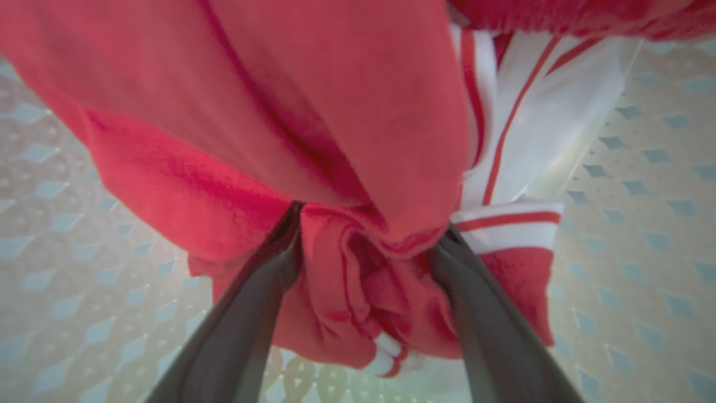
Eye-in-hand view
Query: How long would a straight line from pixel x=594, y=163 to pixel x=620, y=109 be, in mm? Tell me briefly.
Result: approx 26 millimetres
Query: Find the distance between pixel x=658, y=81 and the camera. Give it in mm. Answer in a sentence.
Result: I'd estimate 106 millimetres.
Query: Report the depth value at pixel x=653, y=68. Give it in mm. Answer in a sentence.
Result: That's 107 millimetres.
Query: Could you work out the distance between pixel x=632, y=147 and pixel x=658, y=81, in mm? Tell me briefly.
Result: About 28 millimetres.
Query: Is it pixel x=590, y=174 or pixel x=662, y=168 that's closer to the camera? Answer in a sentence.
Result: Pixel x=662, y=168 sits closer.
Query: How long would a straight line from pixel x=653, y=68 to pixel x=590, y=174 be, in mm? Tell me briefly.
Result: Roughly 51 millimetres.
